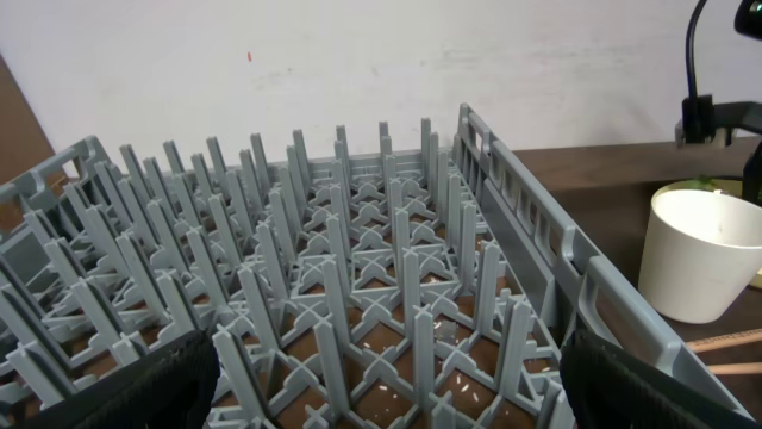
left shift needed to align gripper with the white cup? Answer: nope
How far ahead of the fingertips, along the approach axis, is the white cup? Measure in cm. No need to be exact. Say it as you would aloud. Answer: sixteen centimetres
